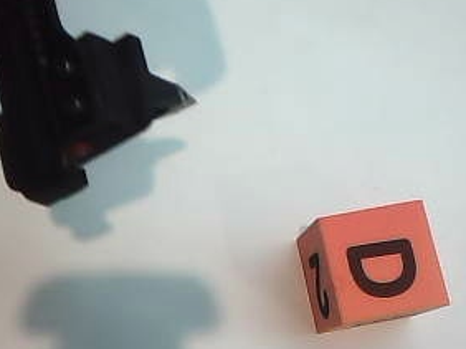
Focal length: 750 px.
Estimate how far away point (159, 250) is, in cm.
38.7
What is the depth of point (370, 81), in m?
0.42
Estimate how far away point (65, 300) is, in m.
0.38
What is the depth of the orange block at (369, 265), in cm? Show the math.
Actual size: about 6.7 cm
Edges: (304, 279), (437, 252)
Size in pixels = sqrt((437 - 304)^2 + (279 - 252)^2) = 136 px
Distance = focal length * actual size / size in pixels = 750 * 6.7 / 136 = 36.9 cm
